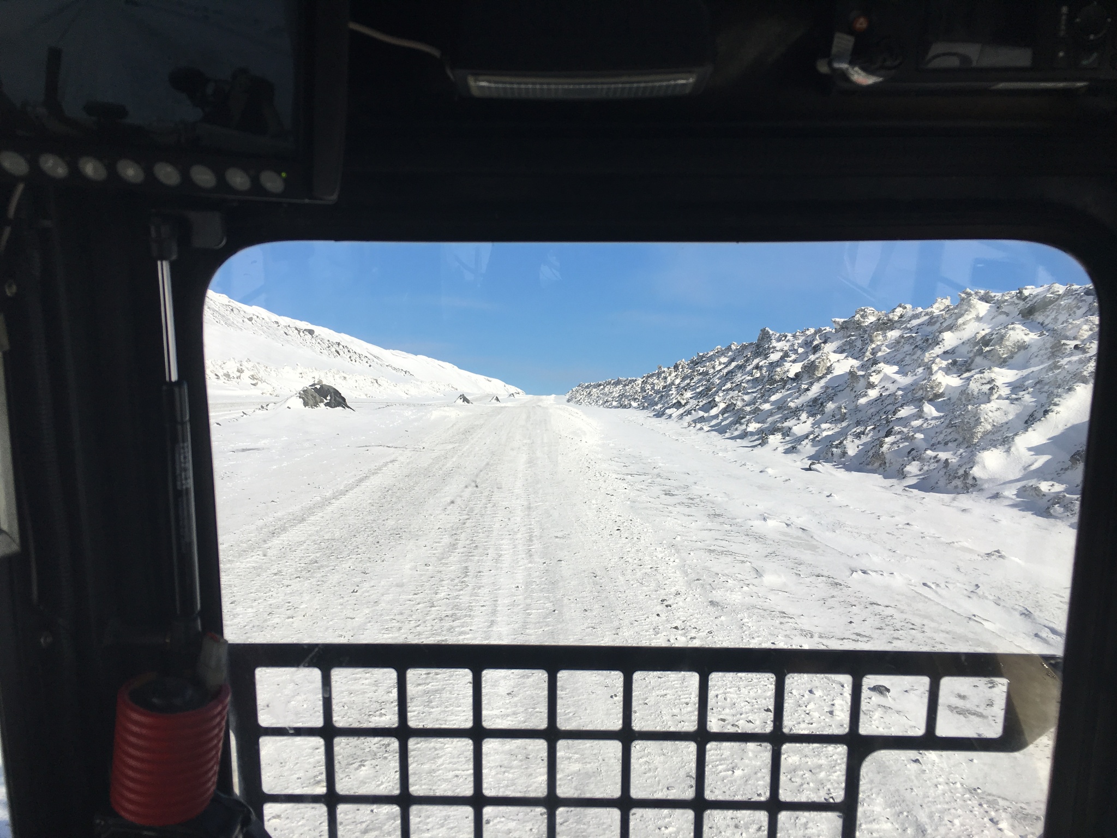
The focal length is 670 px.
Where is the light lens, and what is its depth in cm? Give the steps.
Pixel: (582, 86)
Edge pixels: (470, 86), (696, 82)
Span in pixels = sqrt((696 - 470)^2 + (86 - 82)^2) = 226 px
Real span: about 17.7 cm
Depth = focal length * real span / span in pixels = 670 * 17.7 / 226 = 52.5 cm
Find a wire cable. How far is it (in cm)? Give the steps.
Pixel: (396, 39)
Edge pixels: (350, 26), (441, 54)
Span in pixels = sqrt((441 - 350)^2 + (54 - 26)^2) = 95 px
Real span: about 8.2 cm
Depth = focal length * real span / span in pixels = 670 * 8.2 / 95 = 57.8 cm
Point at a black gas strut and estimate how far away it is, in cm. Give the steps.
Pixel: (178, 450)
Edge pixels: (164, 216), (188, 641)
Span in pixels = sqrt((188 - 164)^2 + (641 - 216)^2) = 426 px
Real span: about 42.4 cm
Depth = focal length * real span / span in pixels = 670 * 42.4 / 426 = 66.7 cm
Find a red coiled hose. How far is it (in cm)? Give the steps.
Pixel: (166, 759)
Edge pixels: (137, 822), (223, 684)
Span in pixels = sqrt((223 - 137)^2 + (822 - 684)^2) = 163 px
Real span: about 14.5 cm
Depth = focal length * real span / span in pixels = 670 * 14.5 / 163 = 59.6 cm
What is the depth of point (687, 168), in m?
0.640
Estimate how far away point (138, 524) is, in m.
0.687
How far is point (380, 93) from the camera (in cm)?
62.2
